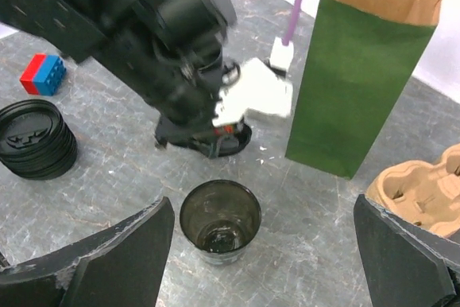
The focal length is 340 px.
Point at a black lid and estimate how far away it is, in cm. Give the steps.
Location: (28, 138)
Edge pixels: (6, 106), (57, 176)
Span in pixels = sqrt((57 - 6)^2 + (176 - 106)^2) = 87 px
Actual span: about 11.3 cm
Distance from the camera = focal length * actual span / span in pixels = 340 * 11.3 / 87 = 44.2 cm
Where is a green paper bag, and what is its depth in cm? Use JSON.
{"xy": [376, 19], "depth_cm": 31.3}
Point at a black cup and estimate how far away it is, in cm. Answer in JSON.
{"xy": [220, 213], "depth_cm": 44.8}
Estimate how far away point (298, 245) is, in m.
0.46
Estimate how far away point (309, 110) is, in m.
0.44
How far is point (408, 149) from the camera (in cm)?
57.6
